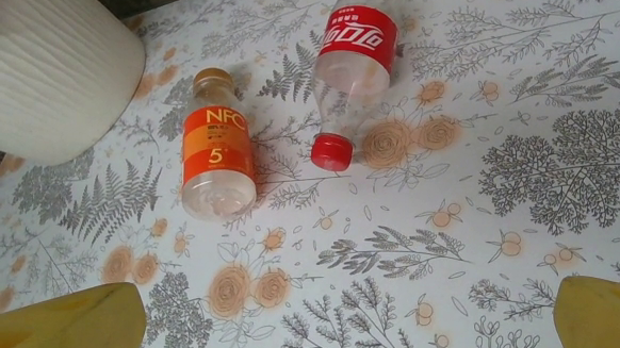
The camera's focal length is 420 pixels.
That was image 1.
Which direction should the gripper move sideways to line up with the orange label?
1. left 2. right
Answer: 1. left
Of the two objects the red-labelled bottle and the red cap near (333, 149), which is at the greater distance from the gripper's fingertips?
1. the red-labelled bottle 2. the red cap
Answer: 1. the red-labelled bottle
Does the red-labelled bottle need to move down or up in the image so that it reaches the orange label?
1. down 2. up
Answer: 1. down
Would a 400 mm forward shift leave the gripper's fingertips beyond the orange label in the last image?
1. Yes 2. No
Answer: 1. Yes
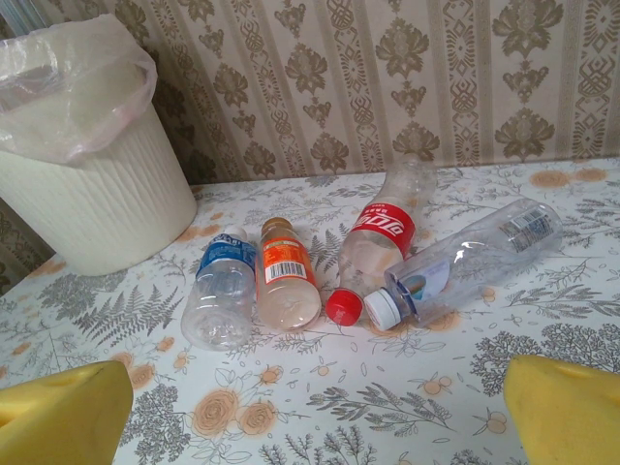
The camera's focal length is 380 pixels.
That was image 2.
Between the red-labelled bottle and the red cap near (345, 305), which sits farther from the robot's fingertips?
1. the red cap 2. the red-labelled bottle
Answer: 2. the red-labelled bottle
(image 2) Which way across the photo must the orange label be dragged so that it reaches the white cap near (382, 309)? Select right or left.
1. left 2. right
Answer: 2. right
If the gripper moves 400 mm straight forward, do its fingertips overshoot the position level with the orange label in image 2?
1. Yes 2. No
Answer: 1. Yes
